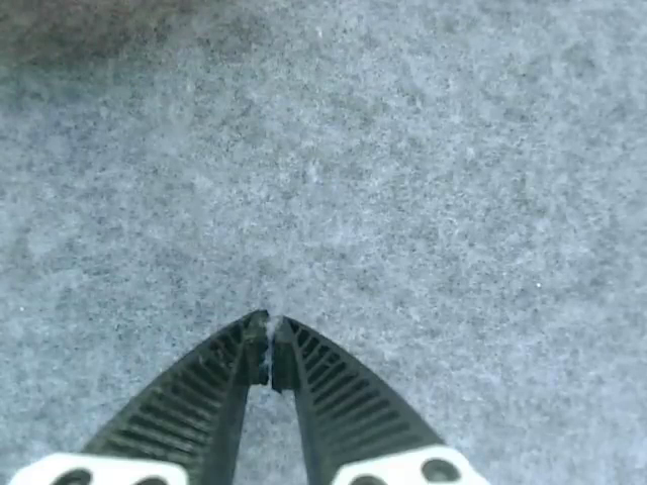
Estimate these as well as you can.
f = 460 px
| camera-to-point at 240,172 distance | 0.15m |
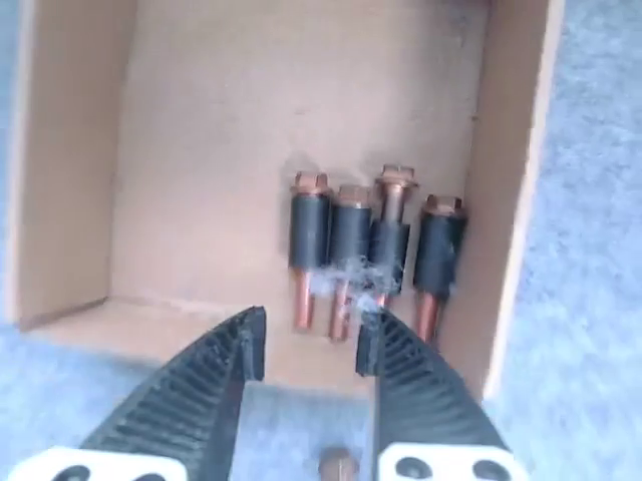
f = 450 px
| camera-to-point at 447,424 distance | 0.09m |
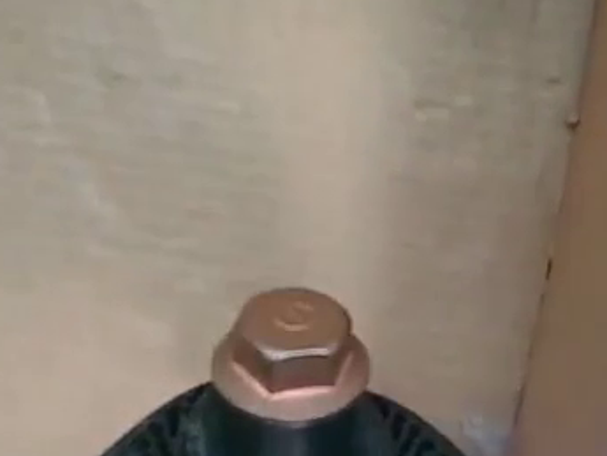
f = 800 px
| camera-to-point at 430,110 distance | 0.15m |
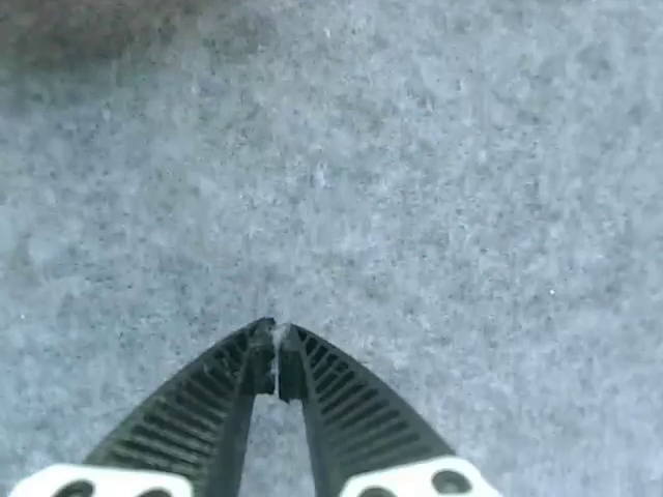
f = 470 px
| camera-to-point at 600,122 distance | 0.14m |
